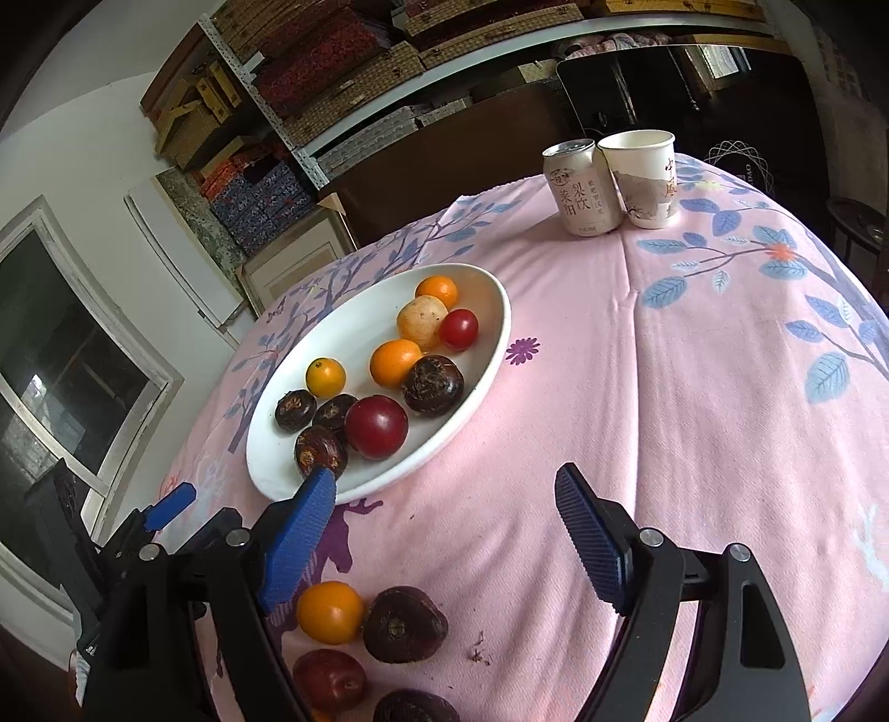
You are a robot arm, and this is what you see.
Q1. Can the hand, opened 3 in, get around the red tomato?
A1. yes

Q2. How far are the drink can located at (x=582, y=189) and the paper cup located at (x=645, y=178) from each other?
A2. It comes to 2.4 in.

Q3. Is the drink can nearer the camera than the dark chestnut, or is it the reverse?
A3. The dark chestnut, I think.

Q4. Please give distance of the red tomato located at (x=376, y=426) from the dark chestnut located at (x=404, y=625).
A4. ~4.5 in

